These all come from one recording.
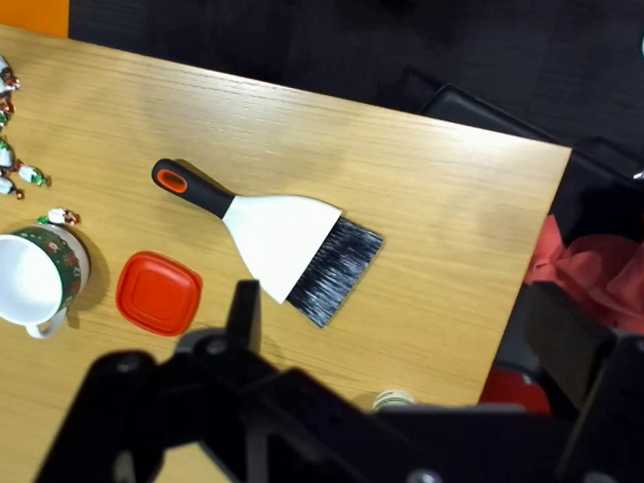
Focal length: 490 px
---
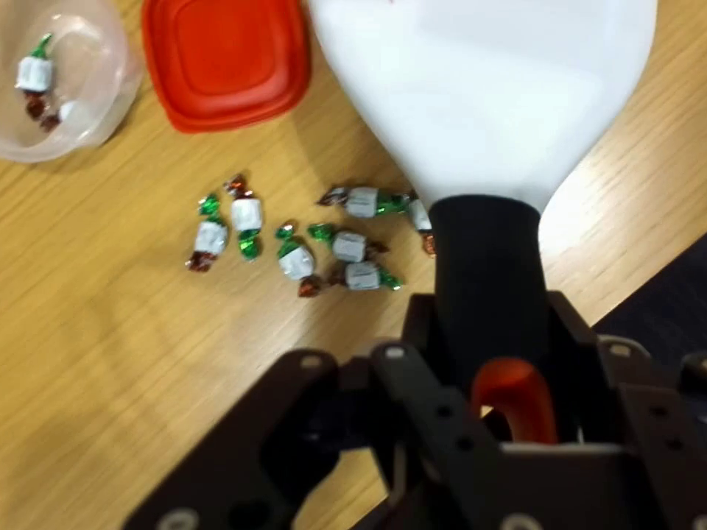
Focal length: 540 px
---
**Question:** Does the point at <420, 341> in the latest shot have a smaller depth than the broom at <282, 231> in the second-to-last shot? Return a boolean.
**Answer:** true

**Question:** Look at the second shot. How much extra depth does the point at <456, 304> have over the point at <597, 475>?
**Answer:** approx. 6.2 cm

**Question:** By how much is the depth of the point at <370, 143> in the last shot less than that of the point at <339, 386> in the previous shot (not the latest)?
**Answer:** 31.0 cm

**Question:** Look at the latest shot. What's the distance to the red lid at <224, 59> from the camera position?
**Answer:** approx. 39.1 cm

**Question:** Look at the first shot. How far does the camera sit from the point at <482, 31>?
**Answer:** approx. 128.5 cm

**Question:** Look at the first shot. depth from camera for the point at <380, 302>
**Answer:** approx. 65.5 cm

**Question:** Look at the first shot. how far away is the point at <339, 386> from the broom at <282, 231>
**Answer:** approx. 24.3 cm

